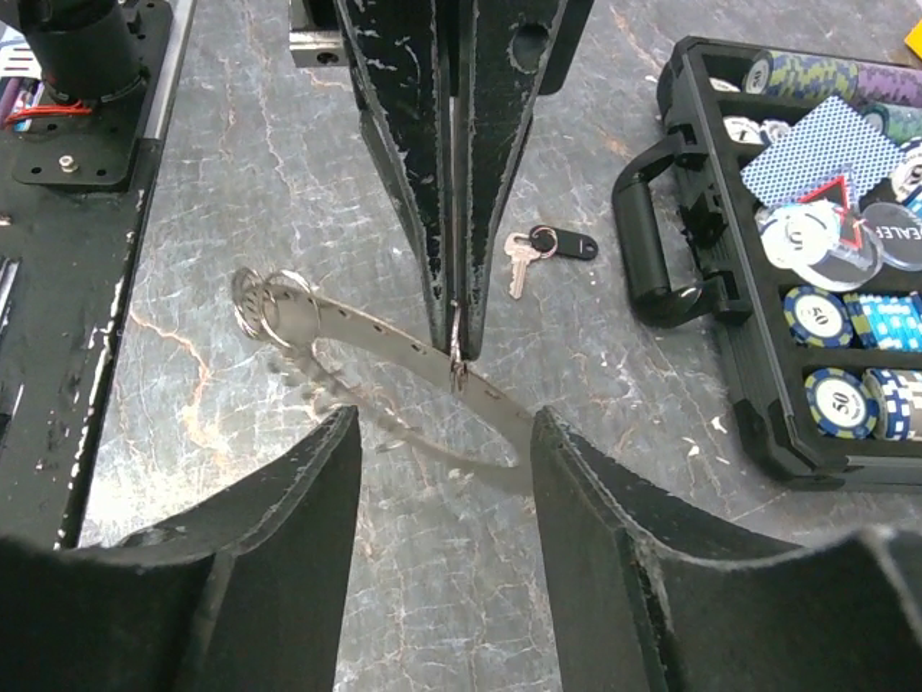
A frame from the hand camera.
Horizontally, is the dark key @ (575, 245) to the left or right of the gripper in the frame?
[A] left
[B] right
B
With the gripper held fixed, is a leftward move what the thin silver key @ (520, 251) needs to line up with it?
[A] No
[B] Yes
B
Would a 500 mm advance along the gripper axis move the fingertips beyond the level of the thin silver key @ (520, 251)?
[A] Yes
[B] No
A
